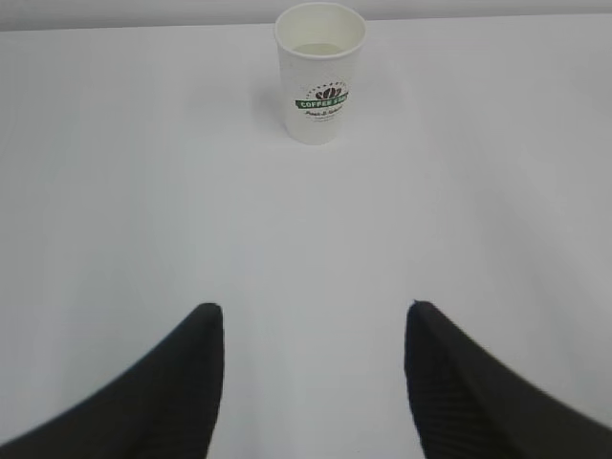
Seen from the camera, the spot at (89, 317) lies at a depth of 0.369 m.
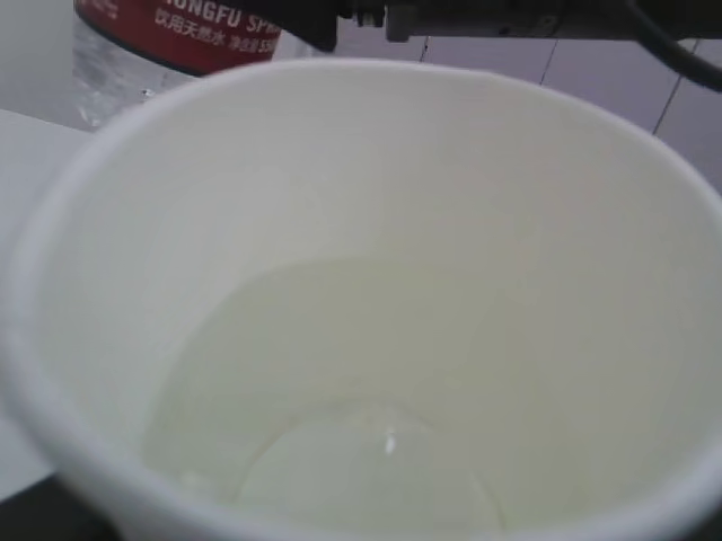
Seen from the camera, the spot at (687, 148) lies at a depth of 1.341 m.
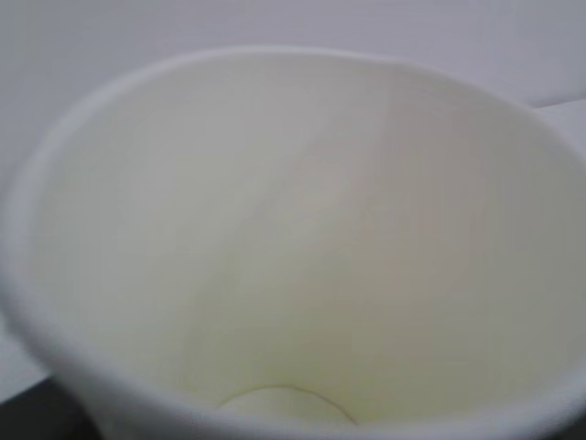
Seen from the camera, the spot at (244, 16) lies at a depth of 0.301 m.
